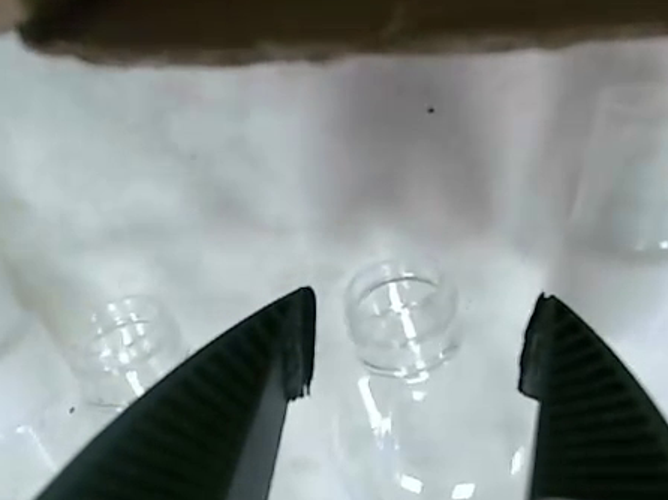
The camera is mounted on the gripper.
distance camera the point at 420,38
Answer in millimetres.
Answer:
70
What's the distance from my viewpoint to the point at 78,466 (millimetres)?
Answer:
92
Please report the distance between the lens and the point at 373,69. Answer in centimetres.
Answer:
12.4
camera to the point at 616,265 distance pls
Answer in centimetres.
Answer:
14.5
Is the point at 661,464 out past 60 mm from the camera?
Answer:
yes
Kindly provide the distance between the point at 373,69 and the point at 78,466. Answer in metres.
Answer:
0.081
